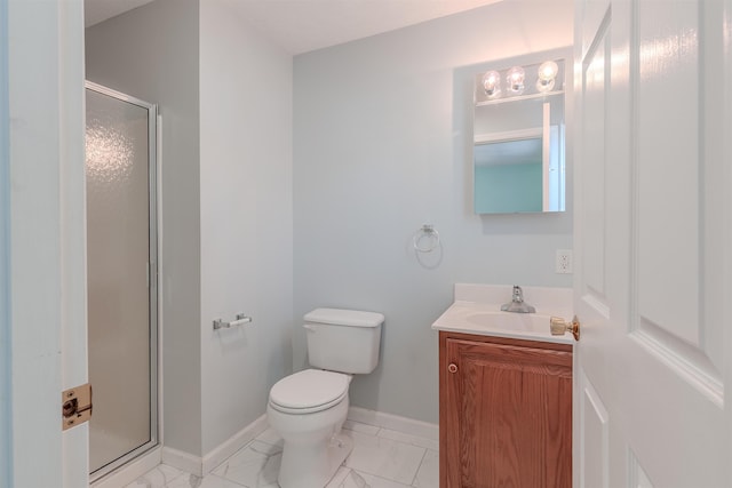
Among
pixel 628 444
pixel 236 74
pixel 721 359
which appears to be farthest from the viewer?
pixel 236 74

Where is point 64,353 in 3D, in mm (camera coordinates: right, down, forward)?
(-444, 162, 508)

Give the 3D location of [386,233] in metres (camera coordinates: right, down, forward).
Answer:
(0.12, -0.06, 2.10)

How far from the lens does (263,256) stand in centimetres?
212

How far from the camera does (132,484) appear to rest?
5.41ft

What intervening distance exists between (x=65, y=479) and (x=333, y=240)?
1.79 m

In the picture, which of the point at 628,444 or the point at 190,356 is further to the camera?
the point at 190,356

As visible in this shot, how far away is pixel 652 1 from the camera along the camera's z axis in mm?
458

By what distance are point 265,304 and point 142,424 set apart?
85 cm

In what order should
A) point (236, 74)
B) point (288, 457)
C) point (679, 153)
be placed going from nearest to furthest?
point (679, 153) < point (288, 457) < point (236, 74)

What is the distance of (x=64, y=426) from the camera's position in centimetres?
51

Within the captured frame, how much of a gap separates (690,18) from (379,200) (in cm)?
177

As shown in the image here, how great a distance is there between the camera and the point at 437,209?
1.98 metres

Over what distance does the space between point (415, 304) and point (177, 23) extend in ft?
6.37

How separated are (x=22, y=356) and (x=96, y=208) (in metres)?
1.41

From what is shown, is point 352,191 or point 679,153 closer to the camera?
point 679,153

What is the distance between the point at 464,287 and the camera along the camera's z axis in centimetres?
191

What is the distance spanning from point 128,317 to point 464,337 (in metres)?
1.62

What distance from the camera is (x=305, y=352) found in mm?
2332

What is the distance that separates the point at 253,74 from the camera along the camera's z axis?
203cm

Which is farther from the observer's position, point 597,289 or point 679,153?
point 597,289

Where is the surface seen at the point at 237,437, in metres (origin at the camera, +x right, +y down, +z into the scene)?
(-0.72, 1.08, 1.92)

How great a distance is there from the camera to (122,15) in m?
1.88
